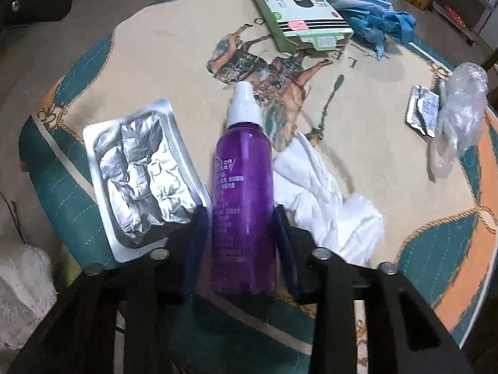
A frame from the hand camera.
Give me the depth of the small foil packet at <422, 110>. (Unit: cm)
About 14.8 centimeters from the camera.
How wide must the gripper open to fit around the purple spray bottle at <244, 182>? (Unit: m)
About 0.032 meters, judging by the image.
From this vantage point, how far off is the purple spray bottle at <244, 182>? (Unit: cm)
I'd say 10.9 centimeters.
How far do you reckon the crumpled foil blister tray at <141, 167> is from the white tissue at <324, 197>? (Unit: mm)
Approximately 113 millimeters.
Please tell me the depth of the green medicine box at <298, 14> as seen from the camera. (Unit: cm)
It's 17.5 centimeters away.
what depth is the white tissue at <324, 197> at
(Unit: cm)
I'd say 12.5 centimeters.
